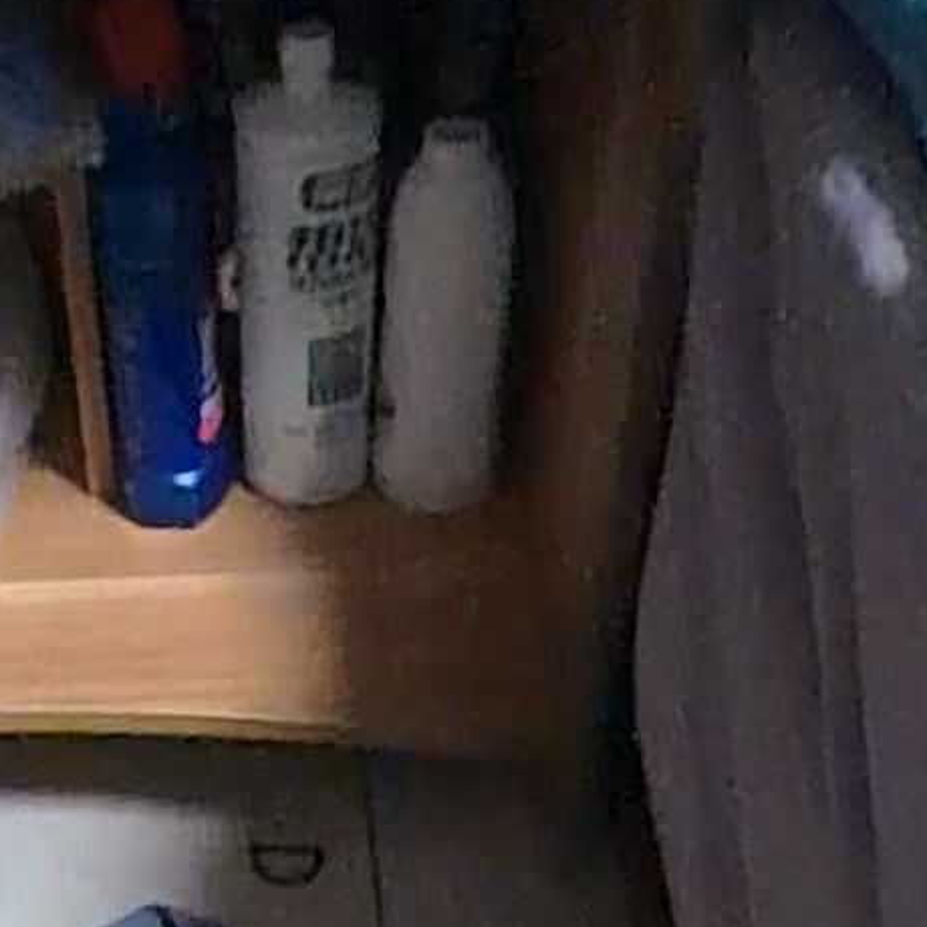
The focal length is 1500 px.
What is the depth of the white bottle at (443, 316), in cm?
79.4
